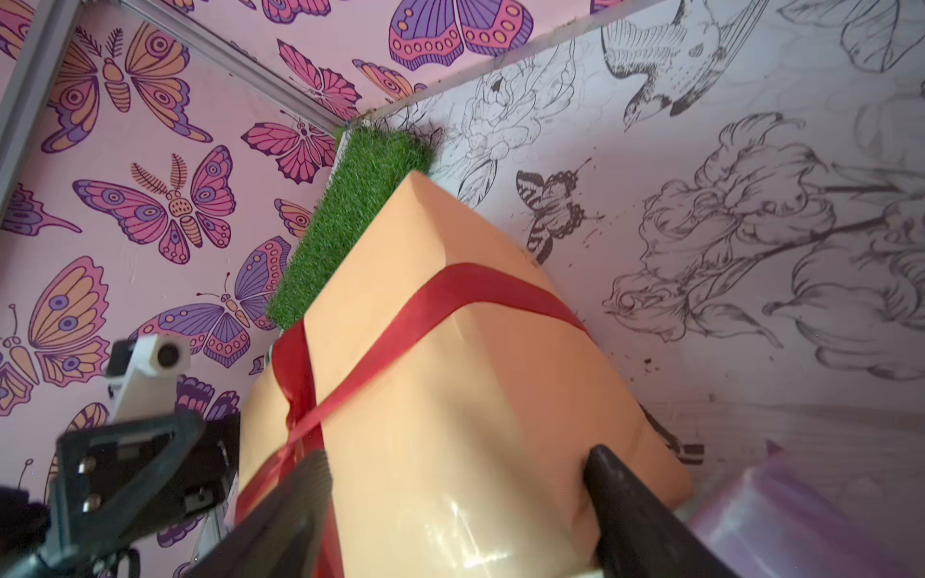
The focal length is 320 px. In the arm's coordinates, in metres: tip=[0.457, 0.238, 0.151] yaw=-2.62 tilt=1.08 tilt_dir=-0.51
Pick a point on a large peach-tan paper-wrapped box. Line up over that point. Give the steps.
Large peach-tan paper-wrapped box: at (457, 446)
Where the gripper would land: (475, 466)
Gap right in the image ~ -0.006 m
Gap up in the image ~ 0.005 m
Image right, in the arm's axes = (cos(yaw), sin(yaw)) = (cos(-2.62), sin(-2.62)) = (-0.867, -0.498)
Image up, in the arm's axes = (-sin(yaw), cos(yaw)) = (0.498, -0.867)
Move = gap right * image right + gap up * image up = -0.006 * (-0.867, -0.498) + 0.005 * (0.498, -0.867) = (0.008, -0.001) m
Target = tip + move = (0.457, 0.238) + (0.008, -0.001) = (0.465, 0.237) m
Distance to move = sqrt(0.008**2 + (-0.001)**2) = 0.008 m
Lined up already (within 0.02 m)? 0.008 < 0.02, so yes
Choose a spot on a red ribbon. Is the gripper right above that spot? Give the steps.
Red ribbon: at (464, 283)
Where the gripper would land: (475, 466)
Gap right in the image ~ -0.008 m
Gap up in the image ~ 0.061 m
Image right, in the arm's axes = (cos(yaw), sin(yaw)) = (cos(-2.62), sin(-2.62)) = (-0.867, -0.498)
Image up, in the arm's axes = (-sin(yaw), cos(yaw)) = (0.498, -0.867)
Move = gap right * image right + gap up * image up = -0.008 * (-0.867, -0.498) + 0.061 * (0.498, -0.867) = (0.037, -0.049) m
Target = tip + move = (0.457, 0.238) + (0.037, -0.049) = (0.494, 0.189) m
Distance to move = sqrt(0.037**2 + (-0.049)**2) = 0.061 m
Lined up (within 0.02 m)? 0.061 >= 0.02, so no
